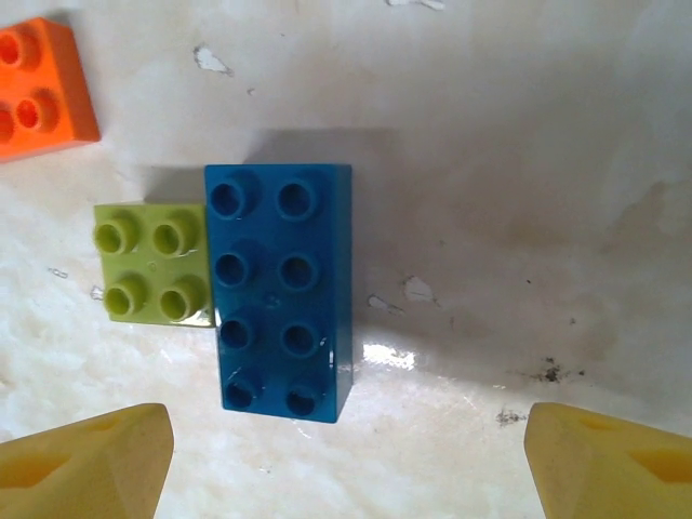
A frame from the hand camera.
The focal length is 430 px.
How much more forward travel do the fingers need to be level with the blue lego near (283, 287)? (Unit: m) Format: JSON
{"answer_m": 0.019}

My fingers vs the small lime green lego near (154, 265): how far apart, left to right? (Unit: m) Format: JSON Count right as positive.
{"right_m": -0.049}

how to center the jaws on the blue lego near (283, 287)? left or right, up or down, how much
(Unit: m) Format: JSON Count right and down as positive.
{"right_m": -0.015, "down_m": -0.024}

